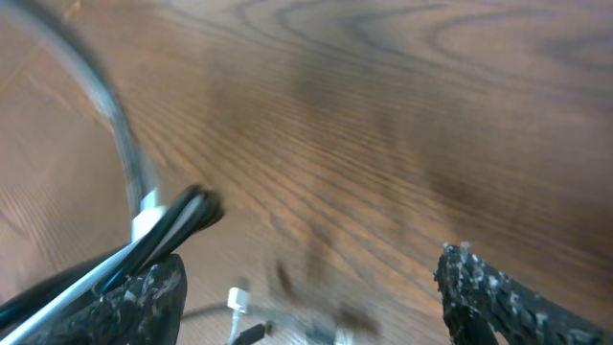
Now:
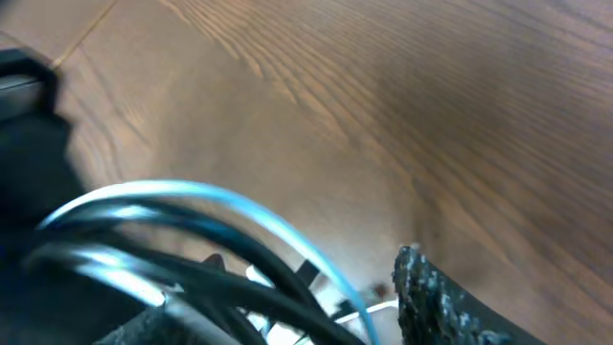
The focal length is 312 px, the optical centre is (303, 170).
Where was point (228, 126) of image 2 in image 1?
[106, 200]
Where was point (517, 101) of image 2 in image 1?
[347, 125]
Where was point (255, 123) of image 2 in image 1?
[131, 192]
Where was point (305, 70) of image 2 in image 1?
[174, 132]
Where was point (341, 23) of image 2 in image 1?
[203, 84]
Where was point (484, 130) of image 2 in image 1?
[324, 157]
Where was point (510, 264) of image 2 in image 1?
[359, 278]
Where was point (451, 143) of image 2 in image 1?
[299, 174]
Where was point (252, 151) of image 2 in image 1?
[129, 221]
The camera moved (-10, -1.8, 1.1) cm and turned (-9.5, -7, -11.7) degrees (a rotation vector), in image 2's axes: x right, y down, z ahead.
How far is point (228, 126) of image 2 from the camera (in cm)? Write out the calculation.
In image 1: (106, 200)
Lens distortion: small
With the camera's turn undone = (106, 200) rotated by (9.5, 7, 11.7) degrees = (158, 114)
Shift in x = 158 - 228 = -70 px
Pixels from centre = 158 - 303 = -145 px
Depth = (focal length * move right - pixels from centre * move ahead) / shift = (312 * (-10) - (-145) * 1.1) / (-70) = (-3120 - (-159.5)) / (-70) = -2960.5 / (-70) = 42.3 cm
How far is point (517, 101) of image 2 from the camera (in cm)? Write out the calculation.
In image 1: (347, 125)
Lens distortion: small
With the camera's turn undone = (347, 125) rotated by (9.5, 7, 11.7) degrees = (403, 83)
Shift in x = 403 - 517 = -114 px
Pixels from centre = 403 - 303 = 100 px
Depth = (focal length * move right - pixels from centre * move ahead) / shift = (312 * (-10) - 100 * 1.1) / (-114) = (-3120 - 110) / (-114) = -3230 / (-114) = 28.3 cm
